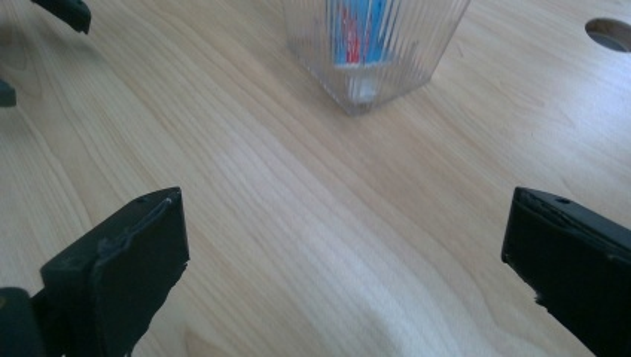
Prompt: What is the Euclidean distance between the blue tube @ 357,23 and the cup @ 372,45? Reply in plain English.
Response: ~0.6 in

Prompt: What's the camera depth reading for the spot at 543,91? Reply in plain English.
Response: It's roughly 10.0 in from the lens.

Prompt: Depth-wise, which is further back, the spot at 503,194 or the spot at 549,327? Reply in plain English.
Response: the spot at 503,194

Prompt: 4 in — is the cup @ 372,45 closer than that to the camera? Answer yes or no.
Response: no

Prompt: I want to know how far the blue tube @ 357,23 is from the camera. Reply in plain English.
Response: Depth: 7.3 in.

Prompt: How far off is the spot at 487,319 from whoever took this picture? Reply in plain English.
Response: The camera is 6.7 in from the spot at 487,319.

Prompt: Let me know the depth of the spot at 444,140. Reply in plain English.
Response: It's roughly 9.0 in from the lens.

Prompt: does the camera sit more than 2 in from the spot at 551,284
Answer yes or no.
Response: yes

